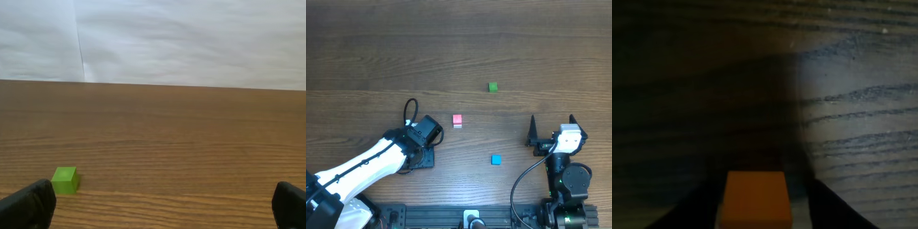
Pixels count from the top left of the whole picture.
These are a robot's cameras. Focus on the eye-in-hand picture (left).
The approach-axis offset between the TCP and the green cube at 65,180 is 15.0 centimetres.
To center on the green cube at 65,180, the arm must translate left.
